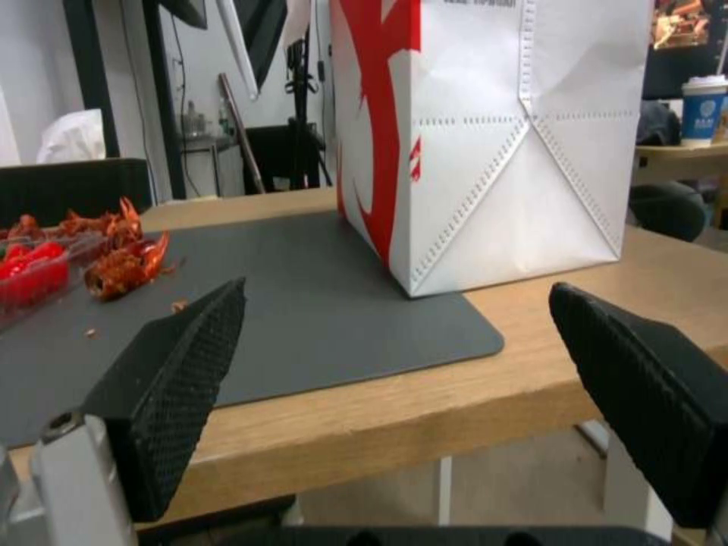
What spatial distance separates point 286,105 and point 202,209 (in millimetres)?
2329

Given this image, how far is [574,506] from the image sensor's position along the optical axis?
106.8 cm

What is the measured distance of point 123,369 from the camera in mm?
77

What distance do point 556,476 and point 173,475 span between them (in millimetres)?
1330

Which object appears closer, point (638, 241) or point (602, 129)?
point (602, 129)

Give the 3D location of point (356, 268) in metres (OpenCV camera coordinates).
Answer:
(-0.009, -0.003, 0.335)

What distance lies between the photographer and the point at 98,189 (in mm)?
635

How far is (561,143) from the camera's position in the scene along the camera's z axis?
0.28m

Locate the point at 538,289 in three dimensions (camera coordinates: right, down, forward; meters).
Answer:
(0.129, 0.009, 0.275)

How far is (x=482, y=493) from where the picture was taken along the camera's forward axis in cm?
111.2

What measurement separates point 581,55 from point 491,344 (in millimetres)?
181

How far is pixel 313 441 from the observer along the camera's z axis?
0.526 ft

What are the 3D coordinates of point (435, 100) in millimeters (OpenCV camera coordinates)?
(46, -86, 244)

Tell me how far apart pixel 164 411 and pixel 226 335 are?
3.1 centimetres

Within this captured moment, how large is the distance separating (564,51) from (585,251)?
0.12 meters

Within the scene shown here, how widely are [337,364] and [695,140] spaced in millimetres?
1236

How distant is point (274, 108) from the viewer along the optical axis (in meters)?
2.79

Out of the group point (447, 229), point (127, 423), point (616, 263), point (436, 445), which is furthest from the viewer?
point (616, 263)

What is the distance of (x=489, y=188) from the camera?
10.55 inches

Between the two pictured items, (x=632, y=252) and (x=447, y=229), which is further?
(x=632, y=252)

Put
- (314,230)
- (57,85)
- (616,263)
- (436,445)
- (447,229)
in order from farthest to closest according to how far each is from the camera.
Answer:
(57,85), (314,230), (616,263), (447,229), (436,445)

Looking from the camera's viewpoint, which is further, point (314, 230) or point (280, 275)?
point (314, 230)

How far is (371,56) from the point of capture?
288 mm
